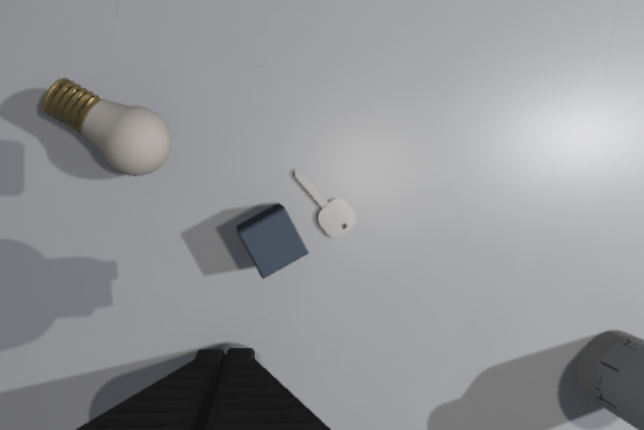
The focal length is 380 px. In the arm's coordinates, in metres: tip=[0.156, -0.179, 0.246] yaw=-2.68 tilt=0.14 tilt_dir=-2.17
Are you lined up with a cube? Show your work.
Cube: at (271, 240)
Spot straight below the gripper: (228, 251)
Error right in the picture ≈ 0.028 m
Error up in the picture ≈ 0.013 m
Picture right, in the arm's axes = (cos(yaw), sin(yaw)) = (cos(-2.68), sin(-2.68)) = (-0.895, -0.445)
Picture up, in the arm's axes = (-sin(yaw), cos(yaw)) = (0.445, -0.895)
Move = error right × picture right + error up × picture up = 0.028 × (-0.895, -0.445) + 0.013 × (0.445, -0.895) = (-0.019, -0.024) m
Target = tip + move = (0.156, -0.179) + (-0.019, -0.024) = (0.137, -0.203) m
Distance to move = √((-0.019)² + (-0.024)²) = 0.031 m
Lined up (within 0.02 m)? 0.031 ≥ 0.02, so no
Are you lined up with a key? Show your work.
Key: at (329, 211)
Spot straight below the gripper: (228, 251)
Error right in the picture ≈ 0.073 m
Error up in the picture ≈ 0.026 m
Picture right, in the arm's axes = (cos(yaw), sin(yaw)) = (cos(-2.68), sin(-2.68)) = (-0.895, -0.445)
Picture up, in the arm's axes = (-sin(yaw), cos(yaw)) = (0.445, -0.895)
Move = error right × picture right + error up × picture up = 0.073 × (-0.895, -0.445) + 0.026 × (0.445, -0.895) = (-0.054, -0.056) m
Target = tip + move = (0.156, -0.179) + (-0.054, -0.056) = (0.102, -0.235) m
Distance to move = √((-0.054)² + (-0.056)²) = 0.078 m
Lined up (within 0.02 m)? 0.078 ≥ 0.02, so no
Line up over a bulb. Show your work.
Bulb: at (111, 127)
Spot straight below the gripper: (228, 251)
Error right in the picture ≈ -0.063 m
Error up in the picture ≈ 0.085 m
Picture right, in the arm's axes = (cos(yaw), sin(yaw)) = (cos(-2.68), sin(-2.68)) = (-0.895, -0.445)
Picture up, in the arm's axes = (-sin(yaw), cos(yaw)) = (0.445, -0.895)
Move = error right × picture right + error up × picture up = -0.063 × (-0.895, -0.445) + 0.085 × (0.445, -0.895) = (0.094, -0.048) m
Target = tip + move = (0.156, -0.179) + (0.094, -0.048) = (0.250, -0.227) m
Distance to move = √(0.094² + (-0.048)²) = 0.106 m
Lined up already (within 0.02 m)? 0.106 ≥ 0.02, so no
